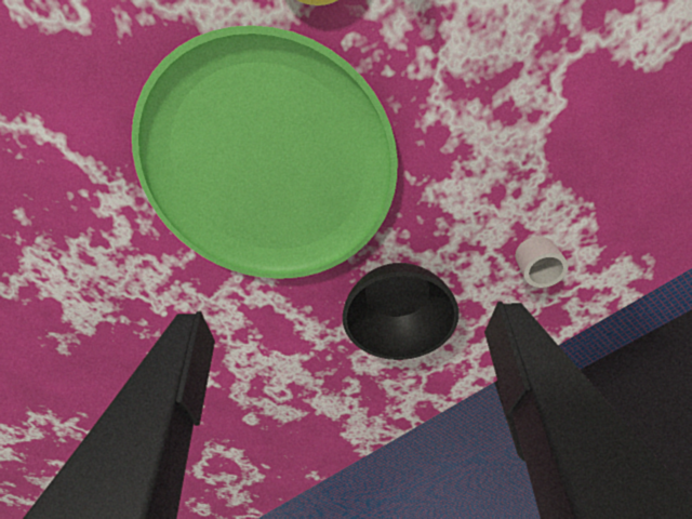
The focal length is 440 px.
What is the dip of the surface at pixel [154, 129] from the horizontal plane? 23°
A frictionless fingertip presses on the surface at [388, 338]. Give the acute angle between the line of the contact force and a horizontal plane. 24°
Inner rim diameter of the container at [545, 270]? 1 inch
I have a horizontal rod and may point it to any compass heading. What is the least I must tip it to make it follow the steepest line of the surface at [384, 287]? 0°
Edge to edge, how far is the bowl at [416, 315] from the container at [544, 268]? 2 inches
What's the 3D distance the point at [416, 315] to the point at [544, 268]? 5 inches
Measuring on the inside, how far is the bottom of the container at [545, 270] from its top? 1 inch
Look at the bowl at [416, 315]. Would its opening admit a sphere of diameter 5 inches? No
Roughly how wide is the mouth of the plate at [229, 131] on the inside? 7 inches
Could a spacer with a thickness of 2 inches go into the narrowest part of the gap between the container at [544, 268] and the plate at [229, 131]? Yes
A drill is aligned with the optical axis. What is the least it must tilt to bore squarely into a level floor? 34°
